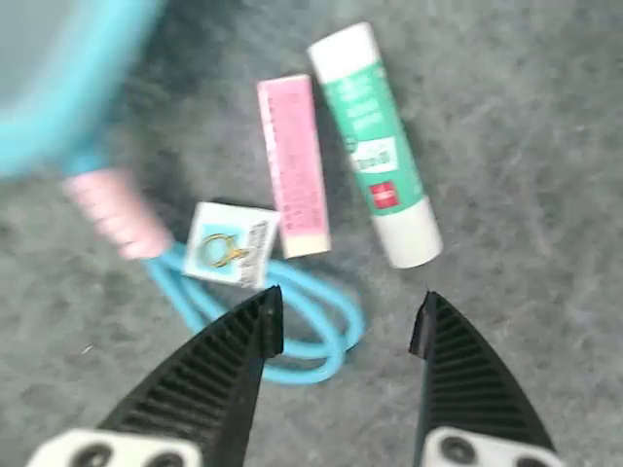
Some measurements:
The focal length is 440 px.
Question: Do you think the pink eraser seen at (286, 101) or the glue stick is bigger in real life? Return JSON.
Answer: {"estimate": "glue stick"}

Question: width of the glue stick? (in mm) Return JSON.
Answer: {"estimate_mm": 19}

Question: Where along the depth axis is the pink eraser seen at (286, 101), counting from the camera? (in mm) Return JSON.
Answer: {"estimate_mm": 137}

